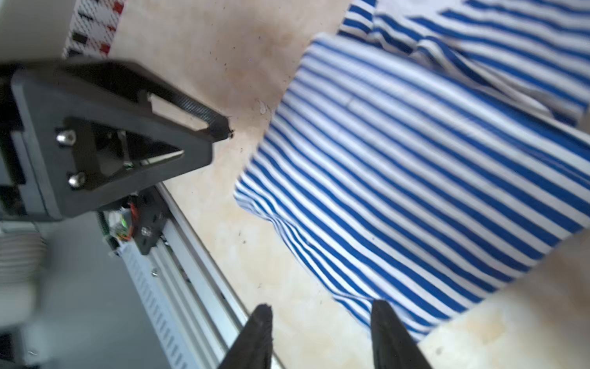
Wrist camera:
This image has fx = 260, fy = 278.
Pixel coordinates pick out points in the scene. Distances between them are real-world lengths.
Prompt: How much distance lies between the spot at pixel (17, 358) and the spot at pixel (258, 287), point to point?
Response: Approx. 28.9 inches

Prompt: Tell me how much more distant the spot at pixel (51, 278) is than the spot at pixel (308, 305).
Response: Approx. 14.7 inches

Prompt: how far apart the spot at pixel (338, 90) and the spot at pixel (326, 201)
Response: Approx. 2.7 inches

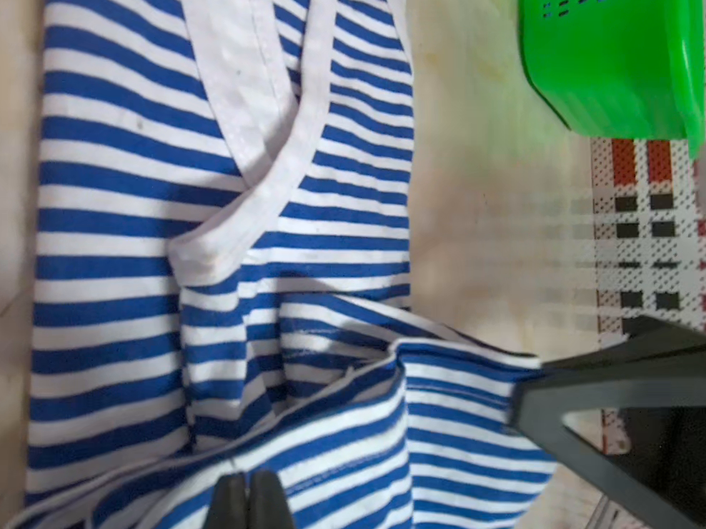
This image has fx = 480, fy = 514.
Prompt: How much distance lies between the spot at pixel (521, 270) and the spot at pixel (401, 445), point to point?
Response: Approx. 10.9 inches

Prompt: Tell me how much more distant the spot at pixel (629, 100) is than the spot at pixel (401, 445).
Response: Approx. 10.2 inches

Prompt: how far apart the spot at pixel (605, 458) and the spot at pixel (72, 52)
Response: Approx. 7.9 inches

